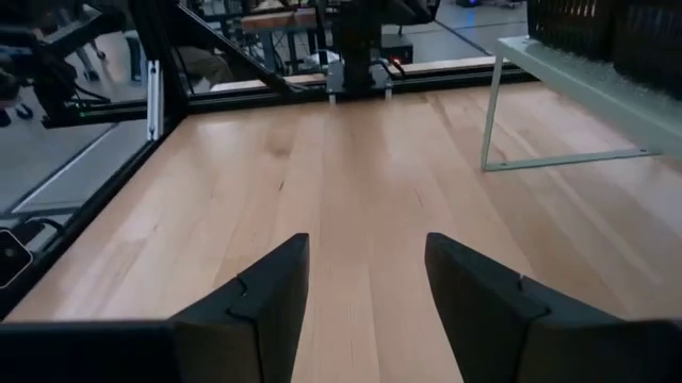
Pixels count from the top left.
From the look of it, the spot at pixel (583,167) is 41 centimetres from the camera.
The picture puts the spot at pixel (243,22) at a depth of 186 centimetres.
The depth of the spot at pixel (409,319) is 27 centimetres.
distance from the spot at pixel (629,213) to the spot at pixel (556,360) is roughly 38 centimetres
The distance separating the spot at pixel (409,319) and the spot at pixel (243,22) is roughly 197 centimetres.
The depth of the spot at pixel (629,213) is 34 centimetres.
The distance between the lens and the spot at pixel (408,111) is 60 centimetres.
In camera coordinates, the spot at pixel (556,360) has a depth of 5 centimetres.
